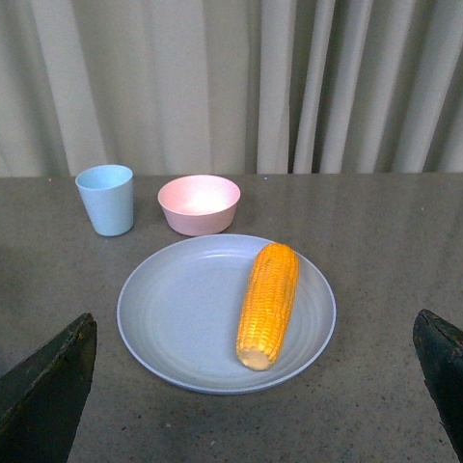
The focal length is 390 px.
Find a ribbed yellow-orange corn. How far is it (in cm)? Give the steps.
Location: (274, 277)
Endpoints: (244, 301), (290, 312)
Span in pixels = √((290 - 244)² + (312 - 301)²) = 47 px
Actual span ≈ 4.6 cm
Depth = focal length · actual span / span in pixels = 390 · 4.6 / 47 = 38.2 cm
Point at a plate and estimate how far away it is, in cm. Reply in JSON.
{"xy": [179, 303], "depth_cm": 42.9}
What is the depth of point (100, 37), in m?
0.598
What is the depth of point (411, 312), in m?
0.424
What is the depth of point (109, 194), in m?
0.505
